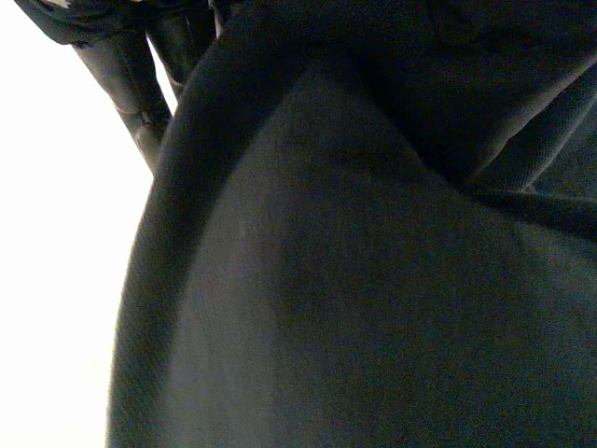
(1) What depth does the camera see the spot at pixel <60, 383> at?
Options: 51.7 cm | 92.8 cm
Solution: 51.7 cm
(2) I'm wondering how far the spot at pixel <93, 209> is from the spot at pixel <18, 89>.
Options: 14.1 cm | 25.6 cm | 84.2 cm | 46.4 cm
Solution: 25.6 cm
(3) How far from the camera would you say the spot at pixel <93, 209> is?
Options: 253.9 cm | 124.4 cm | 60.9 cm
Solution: 60.9 cm
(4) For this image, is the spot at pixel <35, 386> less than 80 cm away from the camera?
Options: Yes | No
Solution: Yes
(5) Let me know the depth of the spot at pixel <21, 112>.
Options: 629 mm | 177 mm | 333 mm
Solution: 629 mm
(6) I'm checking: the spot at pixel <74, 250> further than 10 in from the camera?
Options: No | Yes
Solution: Yes
